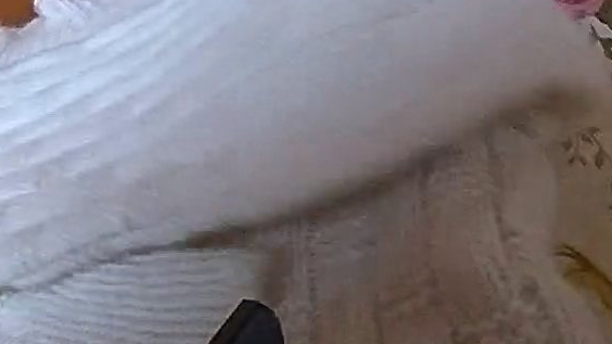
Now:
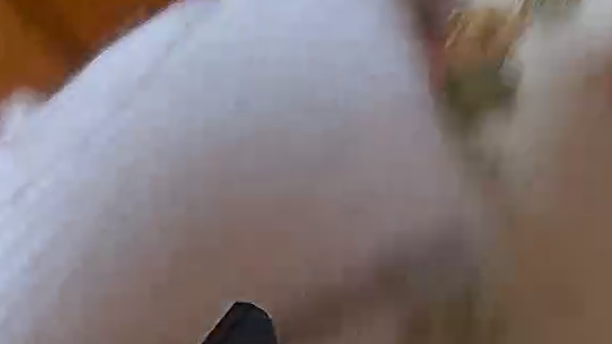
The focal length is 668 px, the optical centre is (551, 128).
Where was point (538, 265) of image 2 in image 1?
out of view
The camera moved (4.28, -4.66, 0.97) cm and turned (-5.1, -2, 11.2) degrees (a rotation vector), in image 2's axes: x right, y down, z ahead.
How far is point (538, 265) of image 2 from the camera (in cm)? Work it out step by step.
In image 1: out of view, so can't triangulate
Depth by eye ≈ 14.2 cm
